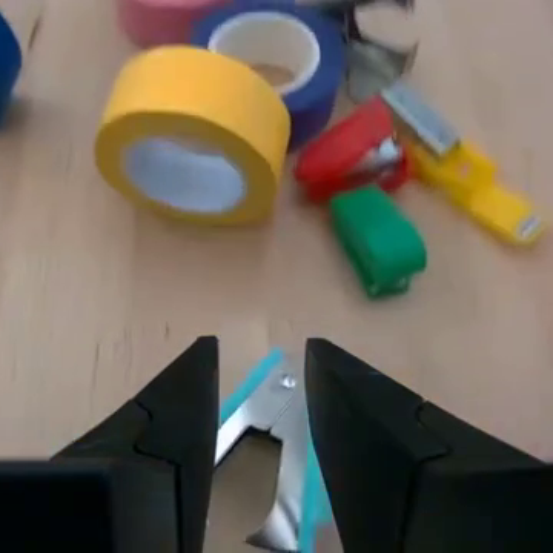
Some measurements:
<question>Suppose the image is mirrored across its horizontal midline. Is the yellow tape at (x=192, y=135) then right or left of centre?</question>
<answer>left</answer>
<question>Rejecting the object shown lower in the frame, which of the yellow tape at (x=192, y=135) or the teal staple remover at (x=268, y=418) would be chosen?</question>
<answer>the yellow tape</answer>
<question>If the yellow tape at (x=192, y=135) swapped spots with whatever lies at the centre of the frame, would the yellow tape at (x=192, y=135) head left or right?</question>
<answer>right</answer>
